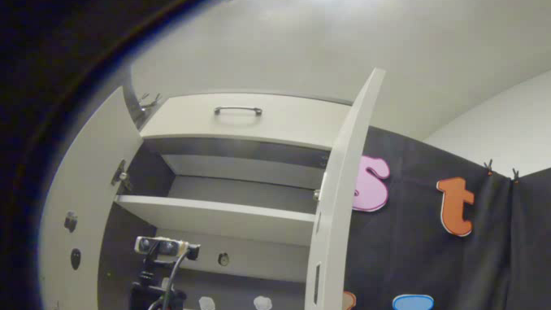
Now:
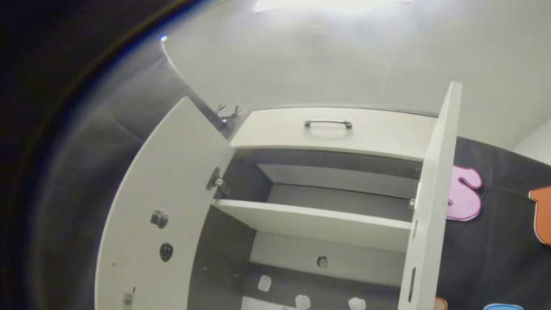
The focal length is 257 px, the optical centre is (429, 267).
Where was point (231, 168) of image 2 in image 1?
[136, 160]
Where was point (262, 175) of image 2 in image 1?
[166, 167]
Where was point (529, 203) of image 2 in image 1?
[436, 193]
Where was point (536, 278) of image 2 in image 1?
[444, 268]
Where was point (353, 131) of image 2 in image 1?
[262, 118]
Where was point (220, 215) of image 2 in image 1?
[121, 212]
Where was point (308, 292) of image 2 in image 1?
[211, 293]
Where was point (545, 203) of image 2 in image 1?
[453, 193]
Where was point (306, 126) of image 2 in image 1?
[216, 113]
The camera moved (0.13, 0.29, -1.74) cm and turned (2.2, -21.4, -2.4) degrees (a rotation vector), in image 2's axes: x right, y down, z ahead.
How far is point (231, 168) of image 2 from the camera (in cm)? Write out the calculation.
In image 1: (136, 160)
Lens distortion: too large to triangulate
Depth ≈ 42.2 cm
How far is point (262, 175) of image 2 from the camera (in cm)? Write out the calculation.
In image 1: (166, 167)
Lens distortion: too large to triangulate
Depth ≈ 59.0 cm
